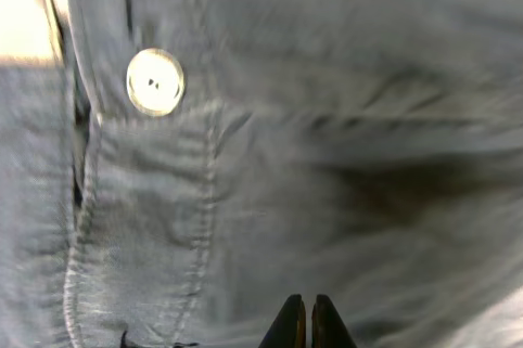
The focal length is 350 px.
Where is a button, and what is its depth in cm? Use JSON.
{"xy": [155, 73], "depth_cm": 12.4}
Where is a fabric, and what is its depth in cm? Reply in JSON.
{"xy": [396, 163], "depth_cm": 18.0}
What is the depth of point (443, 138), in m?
0.188
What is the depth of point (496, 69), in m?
0.188
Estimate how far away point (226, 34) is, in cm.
12.8
